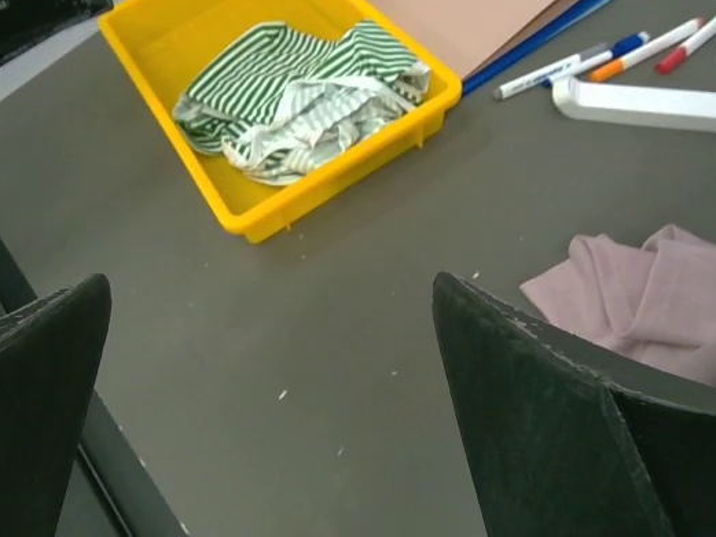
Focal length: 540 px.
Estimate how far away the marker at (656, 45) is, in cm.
54.4
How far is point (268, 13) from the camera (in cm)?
66.9
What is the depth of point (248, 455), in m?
0.413
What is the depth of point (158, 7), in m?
0.664
